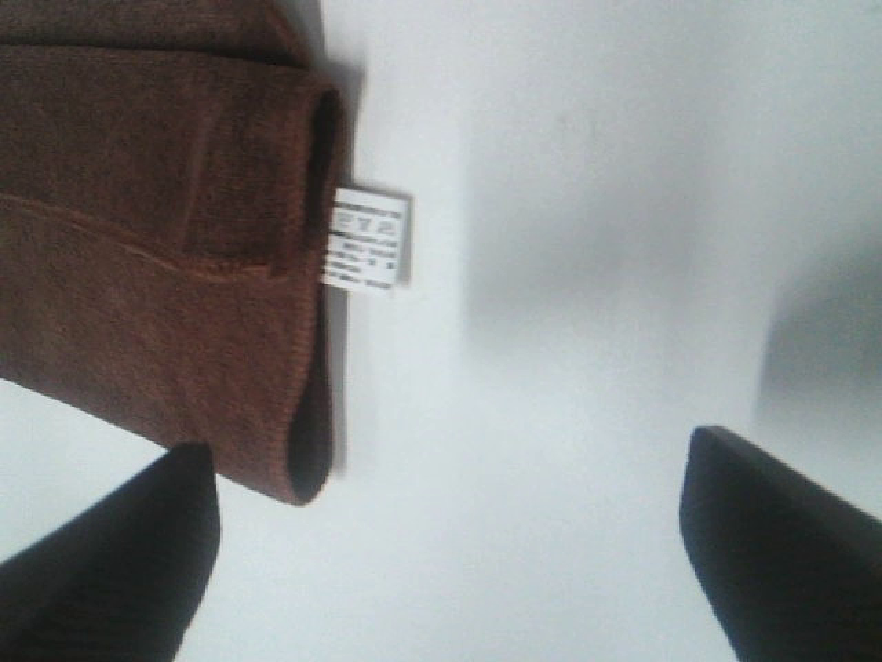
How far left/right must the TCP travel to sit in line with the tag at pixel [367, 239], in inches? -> 0.7 in to the left
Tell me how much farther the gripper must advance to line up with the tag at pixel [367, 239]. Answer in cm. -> 7.5 cm
